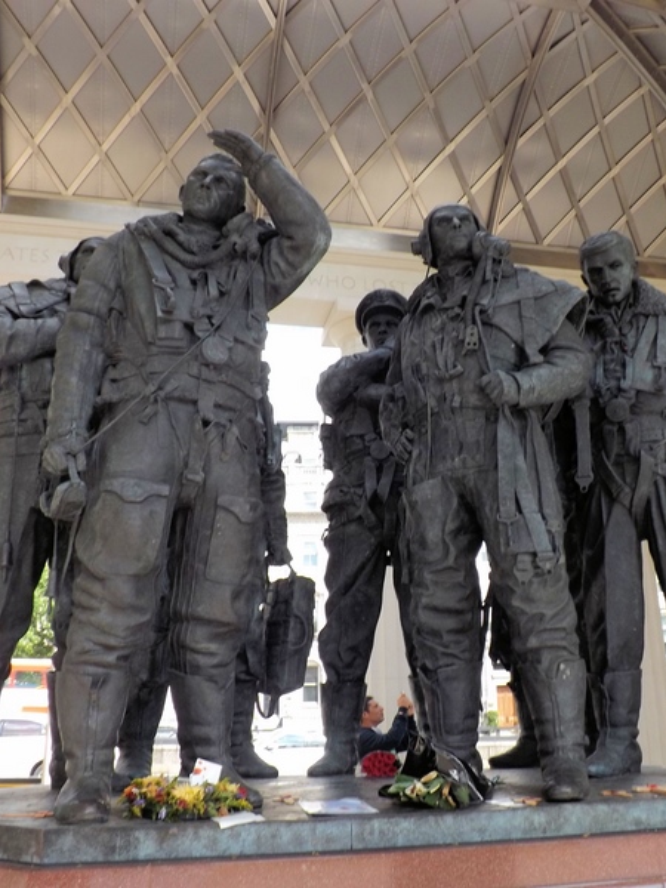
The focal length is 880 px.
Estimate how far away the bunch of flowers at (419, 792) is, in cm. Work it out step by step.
Endpoints: (379, 789), (471, 799)
Physical span ≈ 35.2 cm
Span in pixels = √((471 − 379)² + (799 − 789)²) = 93 px
Depth = focal length × physical span / span in pixels = 880 × 35.2 / 93 = 333.1 cm
